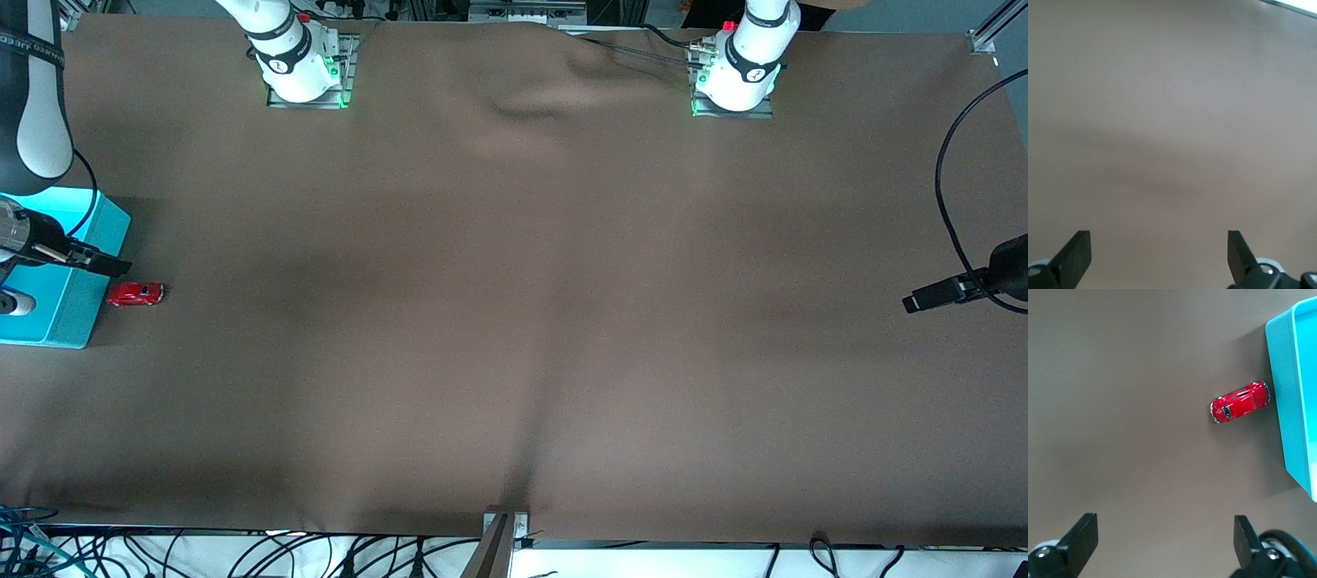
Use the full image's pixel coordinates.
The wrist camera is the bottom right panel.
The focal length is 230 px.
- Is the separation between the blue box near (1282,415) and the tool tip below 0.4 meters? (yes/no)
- Yes.
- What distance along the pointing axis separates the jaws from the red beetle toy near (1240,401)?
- 0.246 meters.
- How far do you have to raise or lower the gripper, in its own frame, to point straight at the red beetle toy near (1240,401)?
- 0.088 meters up.
